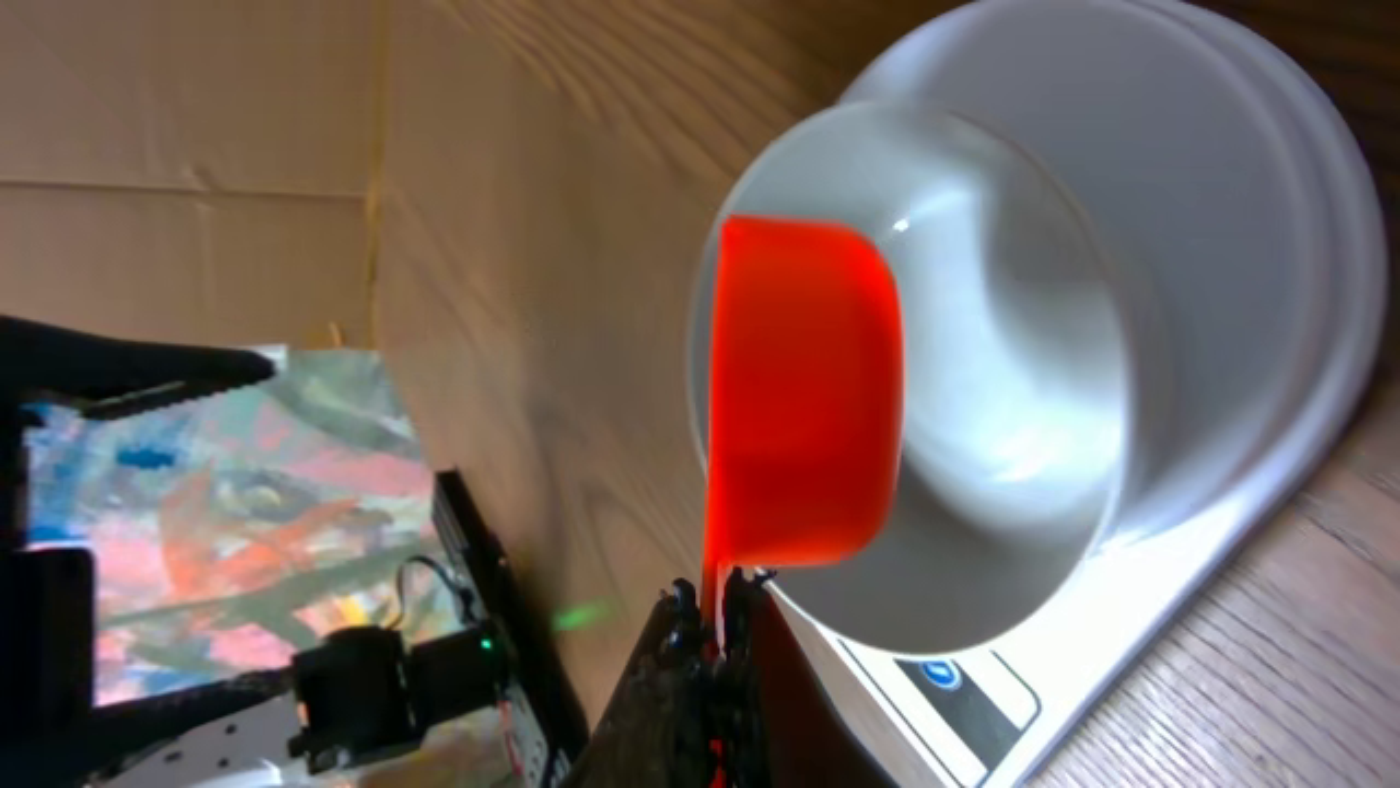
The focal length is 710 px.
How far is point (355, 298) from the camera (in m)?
0.911
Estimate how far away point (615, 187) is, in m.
0.391
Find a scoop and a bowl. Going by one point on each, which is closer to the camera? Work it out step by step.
Scoop: at (803, 340), depth ≈ 10.6 cm
Bowl: at (902, 171), depth ≈ 17.3 cm
Comparison: 10.6 < 17.3
Closer: scoop
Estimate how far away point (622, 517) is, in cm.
42.2
